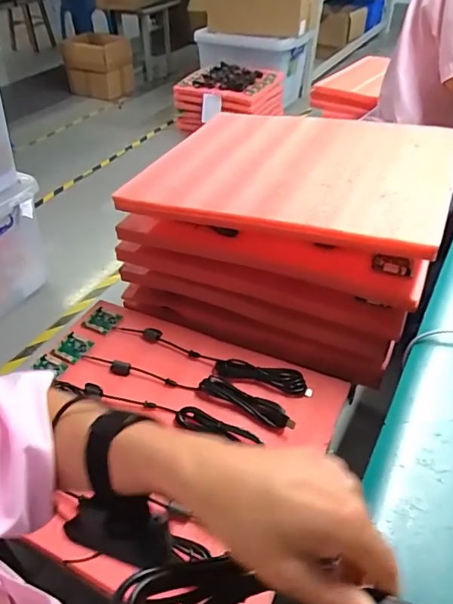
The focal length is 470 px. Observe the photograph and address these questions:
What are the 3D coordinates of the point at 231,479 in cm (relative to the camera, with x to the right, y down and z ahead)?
(0.2, 8.6, 22.0)

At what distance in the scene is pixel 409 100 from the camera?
115.5cm

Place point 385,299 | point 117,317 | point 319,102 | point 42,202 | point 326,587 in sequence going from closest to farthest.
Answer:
point 326,587, point 385,299, point 117,317, point 319,102, point 42,202

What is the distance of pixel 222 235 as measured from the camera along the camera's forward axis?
763 millimetres

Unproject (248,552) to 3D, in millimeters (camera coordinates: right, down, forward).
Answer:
(10, 117, 208)

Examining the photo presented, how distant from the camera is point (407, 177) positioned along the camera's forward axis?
0.779 meters

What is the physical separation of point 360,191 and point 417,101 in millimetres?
546

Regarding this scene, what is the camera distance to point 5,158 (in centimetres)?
140.1

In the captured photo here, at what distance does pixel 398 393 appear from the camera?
0.434 metres

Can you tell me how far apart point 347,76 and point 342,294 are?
1363 mm

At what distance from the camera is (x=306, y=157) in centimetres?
88.8

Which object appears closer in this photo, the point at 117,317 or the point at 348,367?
the point at 348,367

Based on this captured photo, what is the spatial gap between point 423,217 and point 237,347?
1.137 ft

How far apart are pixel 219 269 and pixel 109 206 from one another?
6.833 feet

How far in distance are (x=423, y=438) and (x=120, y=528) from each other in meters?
0.260

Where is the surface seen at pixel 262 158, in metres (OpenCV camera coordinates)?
(0.065, -0.264, 0.918)

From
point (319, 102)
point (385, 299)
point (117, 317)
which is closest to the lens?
point (385, 299)

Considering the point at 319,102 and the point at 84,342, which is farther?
the point at 319,102

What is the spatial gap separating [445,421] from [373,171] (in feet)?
1.657

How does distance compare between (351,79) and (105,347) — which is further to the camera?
(351,79)

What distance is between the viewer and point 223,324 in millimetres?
847

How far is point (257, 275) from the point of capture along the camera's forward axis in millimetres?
766

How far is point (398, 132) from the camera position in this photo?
93.1 centimetres
